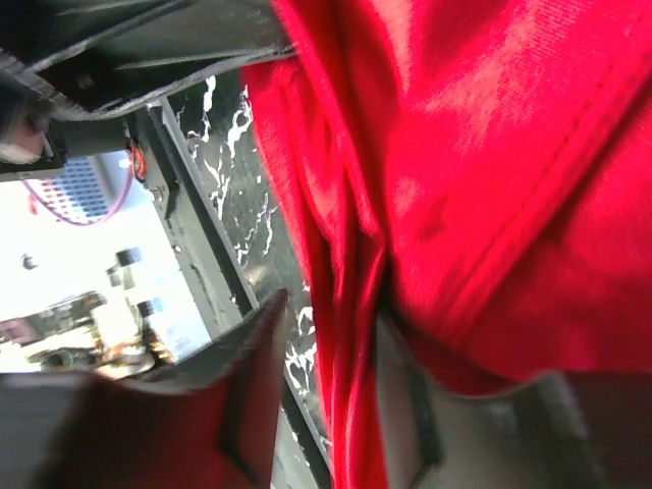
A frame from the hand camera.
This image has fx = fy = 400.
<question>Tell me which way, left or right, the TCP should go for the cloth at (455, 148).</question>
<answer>right</answer>
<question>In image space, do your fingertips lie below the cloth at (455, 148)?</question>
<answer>yes</answer>
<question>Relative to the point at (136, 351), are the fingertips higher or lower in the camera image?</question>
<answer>higher</answer>
